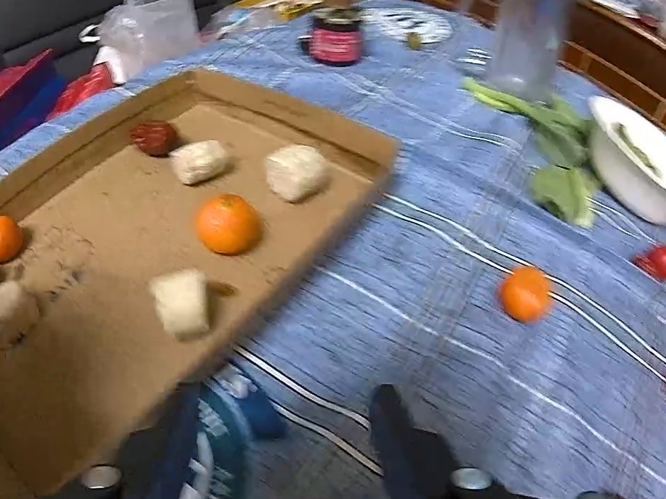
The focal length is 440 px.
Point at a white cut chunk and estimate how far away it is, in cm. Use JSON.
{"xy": [294, 173], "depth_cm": 26.6}
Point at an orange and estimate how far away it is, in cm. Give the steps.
Position in the image: (227, 224)
Endpoints: (205, 202), (251, 248)
Size in the image = √((251 - 205)² + (248 - 202)²) = 65 px
Physical size ≈ 3.7 cm
Depth = focal length × physical size / size in the image = 440 × 3.7 / 65 = 25.0 cm
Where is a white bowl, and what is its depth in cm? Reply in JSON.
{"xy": [641, 188], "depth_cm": 26.6}
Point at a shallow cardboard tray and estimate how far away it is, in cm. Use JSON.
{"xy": [46, 406], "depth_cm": 19.5}
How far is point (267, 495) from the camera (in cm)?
17.5
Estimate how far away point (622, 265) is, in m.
0.247
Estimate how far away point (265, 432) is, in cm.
19.4
